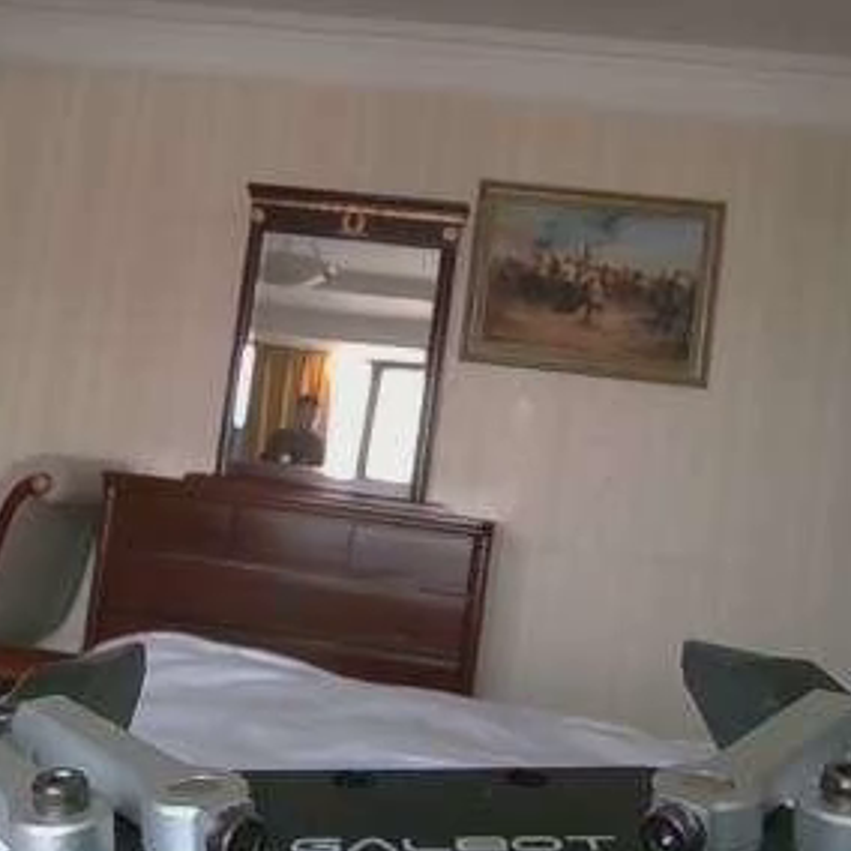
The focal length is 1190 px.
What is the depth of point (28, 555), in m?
3.293
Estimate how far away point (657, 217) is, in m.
3.672
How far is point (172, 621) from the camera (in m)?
3.334
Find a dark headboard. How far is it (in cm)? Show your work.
Location: (364, 588)
Opposite edges: (99, 550), (482, 602)
Apparent span = √((482 - 99)² + (602 - 550)²) = 387 px
True span ≈ 109.1 cm
Distance from the camera = focal length · true span / apparent span = 1190 · 109.1 / 387 = 335.5 cm
